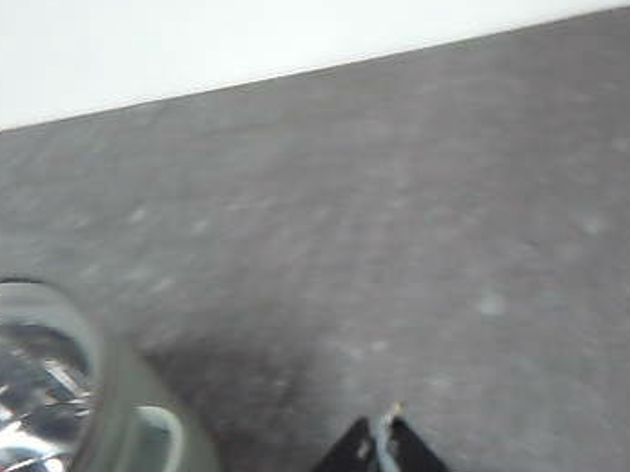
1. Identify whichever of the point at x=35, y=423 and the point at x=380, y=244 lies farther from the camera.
The point at x=380, y=244, I'd say.
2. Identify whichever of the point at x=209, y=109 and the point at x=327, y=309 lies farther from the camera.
The point at x=209, y=109, I'd say.
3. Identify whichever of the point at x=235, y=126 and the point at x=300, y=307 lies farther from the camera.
The point at x=235, y=126, I'd say.
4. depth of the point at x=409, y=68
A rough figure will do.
About 750 millimetres from the camera.
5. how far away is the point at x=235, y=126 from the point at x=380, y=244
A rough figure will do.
270 millimetres
